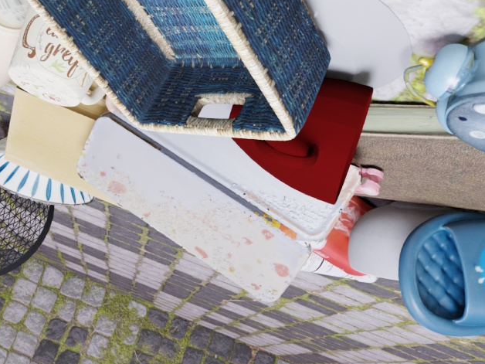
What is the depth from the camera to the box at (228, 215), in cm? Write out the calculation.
Opposite edges: (97, 120), (307, 264)
Real size parallel to the image plane: about 21.7 cm
Size in pixels = sqrt((307 - 97)^2 + (264 - 120)^2) = 255 px
Focal length: about 710 px
Depth = focal length * real size / size in pixels = 710 * 21.7 / 255 = 60.4 cm
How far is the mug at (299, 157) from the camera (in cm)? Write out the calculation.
Opposite edges: (343, 79), (300, 192)
Real size parallel to the image plane: about 8.5 cm
Size in pixels = sqrt((343 - 300)^2 + (192 - 79)^2) = 121 px
Depth = focal length * real size / size in pixels = 710 * 8.5 / 121 = 49.9 cm
